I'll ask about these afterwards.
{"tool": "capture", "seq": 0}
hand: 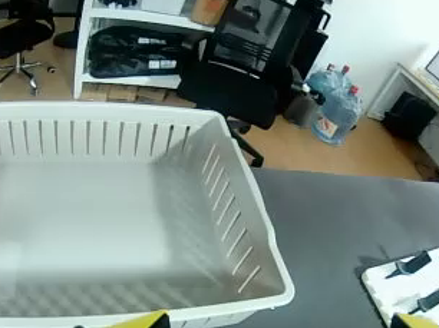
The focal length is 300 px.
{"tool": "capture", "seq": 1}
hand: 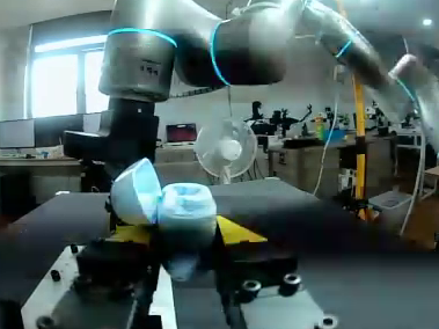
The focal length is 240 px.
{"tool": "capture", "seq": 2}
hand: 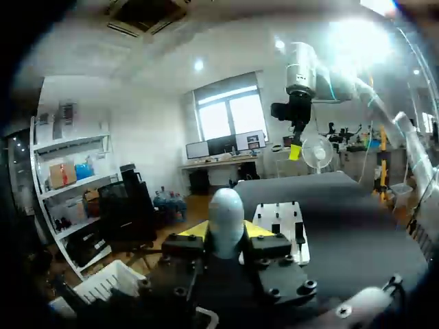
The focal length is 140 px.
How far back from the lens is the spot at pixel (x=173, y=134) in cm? 295.3 centimeters
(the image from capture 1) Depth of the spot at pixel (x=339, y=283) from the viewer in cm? 22.7 centimeters
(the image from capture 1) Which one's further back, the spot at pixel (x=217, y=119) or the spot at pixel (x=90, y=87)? The spot at pixel (x=90, y=87)
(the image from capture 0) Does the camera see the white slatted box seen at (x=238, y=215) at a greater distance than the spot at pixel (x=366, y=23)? Nope
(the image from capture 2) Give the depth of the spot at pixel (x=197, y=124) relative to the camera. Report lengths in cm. 335.2 centimeters
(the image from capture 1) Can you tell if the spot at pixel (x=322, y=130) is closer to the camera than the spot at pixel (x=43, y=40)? Yep
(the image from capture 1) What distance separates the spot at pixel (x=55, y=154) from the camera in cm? 191.0 centimeters
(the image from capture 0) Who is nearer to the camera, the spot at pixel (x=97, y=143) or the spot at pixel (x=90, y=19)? The spot at pixel (x=97, y=143)
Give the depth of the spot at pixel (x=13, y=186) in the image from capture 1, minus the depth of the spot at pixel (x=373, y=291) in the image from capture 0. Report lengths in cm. 181.5 centimeters
